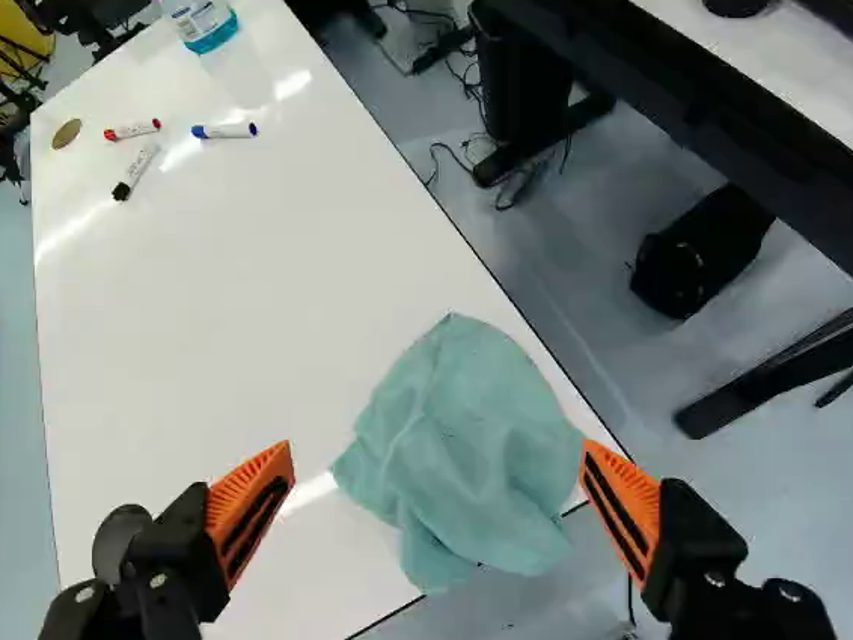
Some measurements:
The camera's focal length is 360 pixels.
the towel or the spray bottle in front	the towel
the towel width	18.1 cm
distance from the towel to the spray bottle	86.8 cm
